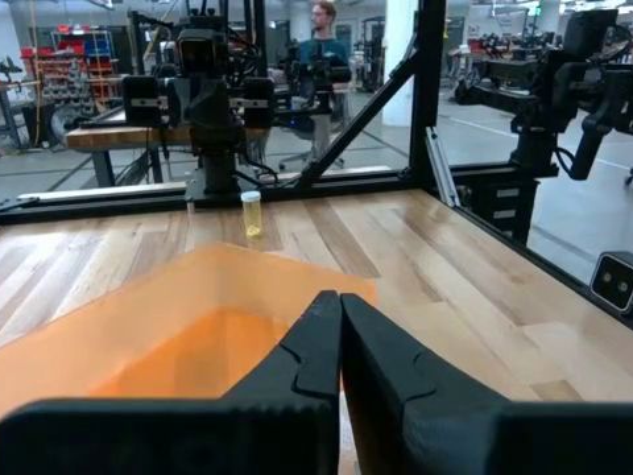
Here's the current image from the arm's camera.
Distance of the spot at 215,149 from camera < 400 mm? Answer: No
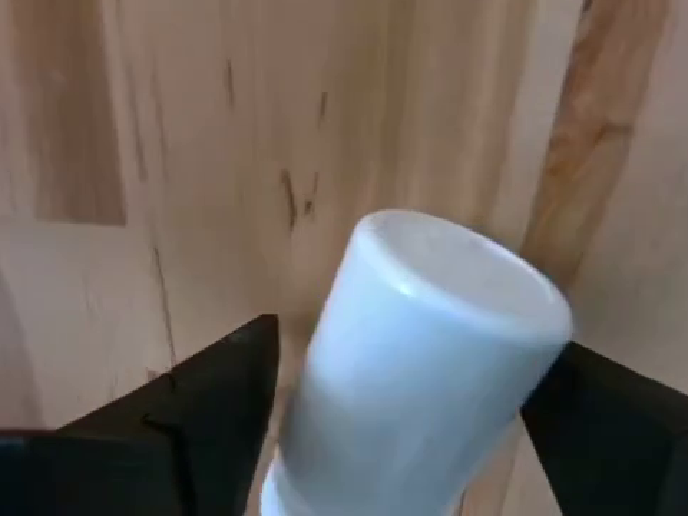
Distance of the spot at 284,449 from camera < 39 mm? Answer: No
